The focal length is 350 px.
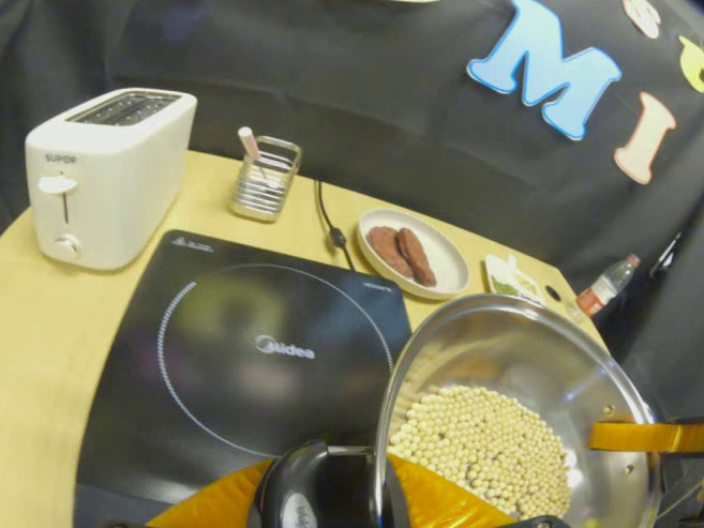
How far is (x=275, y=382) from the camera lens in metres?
0.260

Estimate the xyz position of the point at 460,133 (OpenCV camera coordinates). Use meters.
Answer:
(0.233, -0.323, 0.665)

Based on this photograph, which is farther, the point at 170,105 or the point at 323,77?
the point at 323,77

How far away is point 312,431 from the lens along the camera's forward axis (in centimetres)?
23.8

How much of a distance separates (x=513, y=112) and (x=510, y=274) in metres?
0.412

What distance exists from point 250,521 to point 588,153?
1006 millimetres

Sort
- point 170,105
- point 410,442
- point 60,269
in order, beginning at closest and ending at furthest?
point 410,442 < point 60,269 < point 170,105

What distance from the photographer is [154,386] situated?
0.212 metres

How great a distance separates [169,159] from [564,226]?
979 mm

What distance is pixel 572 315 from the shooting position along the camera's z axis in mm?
728

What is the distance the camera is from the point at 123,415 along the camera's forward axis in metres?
0.182

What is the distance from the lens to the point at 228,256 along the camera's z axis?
13.96 inches

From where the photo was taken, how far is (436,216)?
31.84 inches

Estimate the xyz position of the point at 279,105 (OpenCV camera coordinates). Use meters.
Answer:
(-0.131, -0.343, 0.574)

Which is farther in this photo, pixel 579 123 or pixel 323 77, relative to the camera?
pixel 579 123

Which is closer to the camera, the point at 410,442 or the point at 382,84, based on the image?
the point at 410,442

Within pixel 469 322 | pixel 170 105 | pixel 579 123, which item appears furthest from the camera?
pixel 579 123

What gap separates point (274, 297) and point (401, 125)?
0.503 metres

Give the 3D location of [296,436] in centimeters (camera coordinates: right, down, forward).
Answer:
(-4.2, 14.9, 22.9)

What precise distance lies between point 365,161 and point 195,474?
26.46 inches

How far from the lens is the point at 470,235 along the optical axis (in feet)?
2.716

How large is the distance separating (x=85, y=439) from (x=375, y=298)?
1.100 ft

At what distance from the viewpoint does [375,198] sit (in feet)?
2.480
